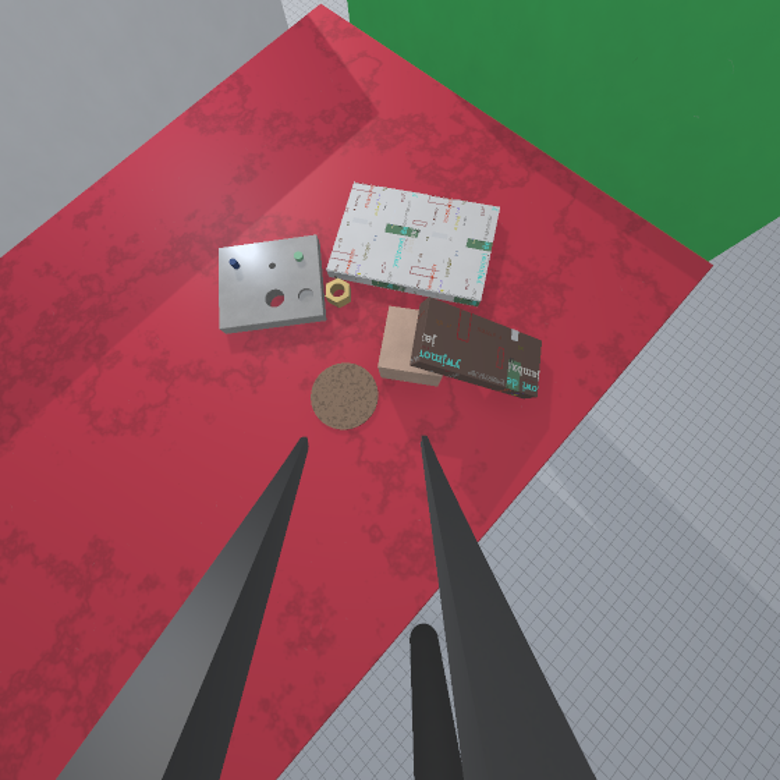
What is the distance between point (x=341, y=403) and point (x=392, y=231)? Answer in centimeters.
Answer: 25.3 centimetres
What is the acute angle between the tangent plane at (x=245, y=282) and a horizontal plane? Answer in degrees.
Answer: 0 deg
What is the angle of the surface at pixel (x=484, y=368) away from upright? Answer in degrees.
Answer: 65 deg
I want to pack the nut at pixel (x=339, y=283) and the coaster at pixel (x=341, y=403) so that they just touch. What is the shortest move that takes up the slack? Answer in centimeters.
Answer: 8.2 centimetres
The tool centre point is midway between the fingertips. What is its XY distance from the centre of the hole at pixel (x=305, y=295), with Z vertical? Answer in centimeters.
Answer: 23.8 centimetres
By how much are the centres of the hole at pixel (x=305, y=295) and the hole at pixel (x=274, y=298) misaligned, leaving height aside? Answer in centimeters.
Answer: 4.3 centimetres
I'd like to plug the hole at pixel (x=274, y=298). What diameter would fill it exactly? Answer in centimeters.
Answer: 2.7 centimetres
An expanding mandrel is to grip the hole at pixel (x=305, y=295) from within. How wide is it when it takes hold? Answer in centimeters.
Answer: 2.1 centimetres
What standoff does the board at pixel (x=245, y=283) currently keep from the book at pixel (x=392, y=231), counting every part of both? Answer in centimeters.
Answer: 0.9 centimetres
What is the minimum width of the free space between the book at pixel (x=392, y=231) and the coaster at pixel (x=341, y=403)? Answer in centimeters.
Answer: 11.9 centimetres
